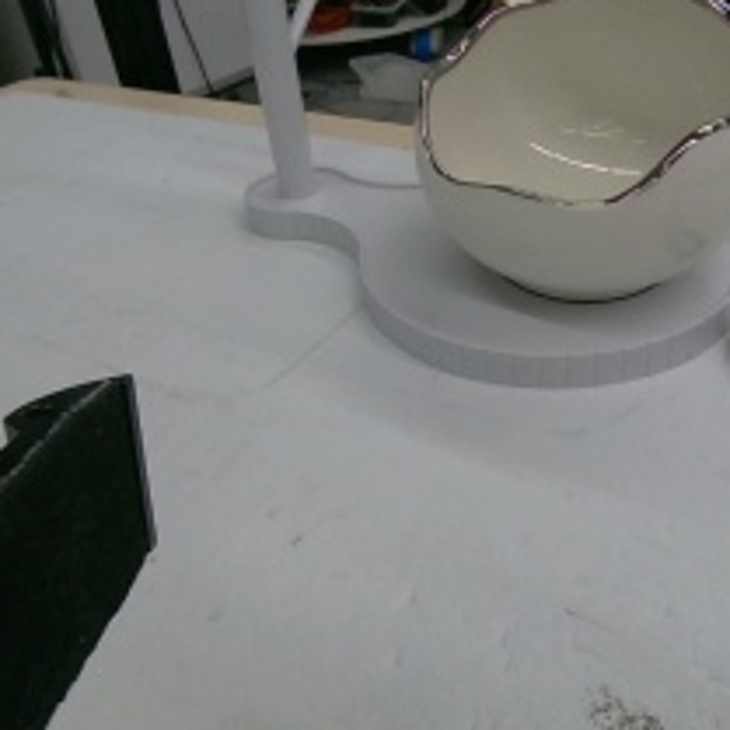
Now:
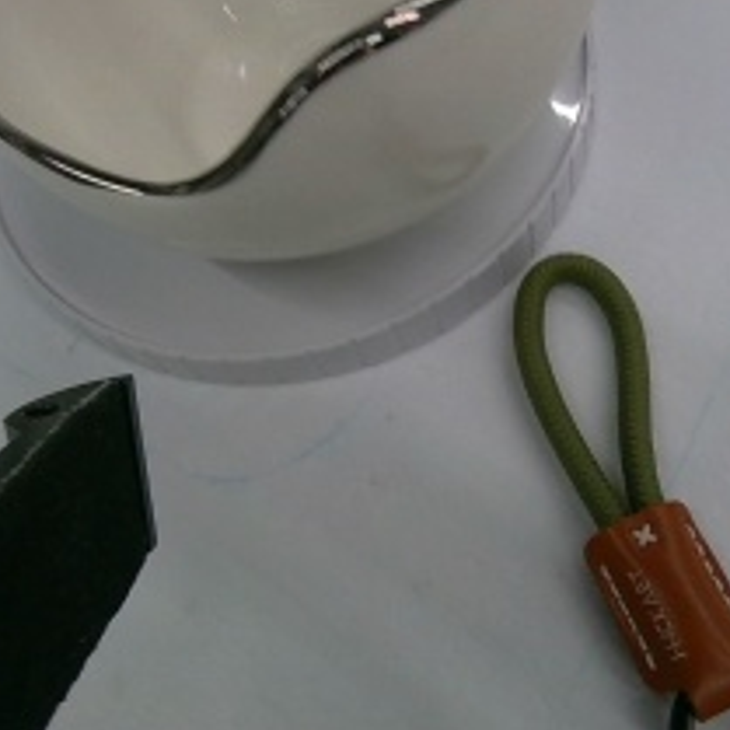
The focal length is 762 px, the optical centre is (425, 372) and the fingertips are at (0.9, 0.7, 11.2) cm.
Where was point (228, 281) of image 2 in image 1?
[533, 319]
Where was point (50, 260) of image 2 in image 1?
[425, 320]
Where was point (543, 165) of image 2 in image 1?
[728, 277]
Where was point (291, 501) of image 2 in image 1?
[617, 440]
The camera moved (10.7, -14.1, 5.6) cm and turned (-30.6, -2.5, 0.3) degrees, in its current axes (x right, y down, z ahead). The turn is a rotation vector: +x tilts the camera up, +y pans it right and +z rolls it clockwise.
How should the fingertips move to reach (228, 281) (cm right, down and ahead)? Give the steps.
Same point in image 1: (533, 319)
Lens distortion: small
With the camera's turn undone = (533, 319) rotated by (30.6, 2.5, -0.3) degrees = (593, -157)
Shift in y = -157 - 281 = -438 px
Pixels from centre = -157 - 372 = -529 px
Depth = (focal length * move down - pixels from centre * move ahead) / shift = (762 * (-14.1) - (-529) * 5.6) / (-438) = (-10744.2 - (-2962.4)) / (-438) = -7781.8 / (-438) = 17.8 cm
Right of the camera = (x - centre x) * depth / focal length = (228 - 425) * 17.8 / 762 = -4.6 cm
Down from the camera = (y - centre y) * depth / focal length = (281 - 372) * 17.8 / 762 = -2.1 cm
From the fingertips = (right, down, depth) - fingertips = (-4.6, -2.1, 17.8) - (0.9, 0.7, 11.2) = (-5.5, -2.8, 6.6) cm
Between the fingers? no
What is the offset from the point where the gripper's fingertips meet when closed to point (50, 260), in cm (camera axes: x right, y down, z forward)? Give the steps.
Same point in image 1: (425, 320)
Lens distortion: small
With the camera's turn undone = (425, 320) rotated by (30.6, 2.5, -0.3) degrees = (461, -152)
Shift in y = -152 - 260 = -412 px
Pixels from centre = -152 - 372 = -524 px
Depth = (focal length * move down - pixels from centre * move ahead) / shift = (762 * (-14.1) - (-524) * 5.6) / (-412) = (-10744.2 - (-2934.4)) / (-412) = -7809.8 / (-412) = 19.0 cm
Right of the camera = (x - centre x) * depth / focal length = (50 - 425) * 19.0 / 762 = -9.4 cm
Down from the camera = (y - centre y) * depth / focal length = (260 - 372) * 19.0 / 762 = -2.8 cm
From the fingertips = (right, down, depth) - fingertips = (-9.4, -2.8, 19.0) - (0.9, 0.7, 11.2) = (-10.3, -3.5, 7.8) cm
Between the fingers? no
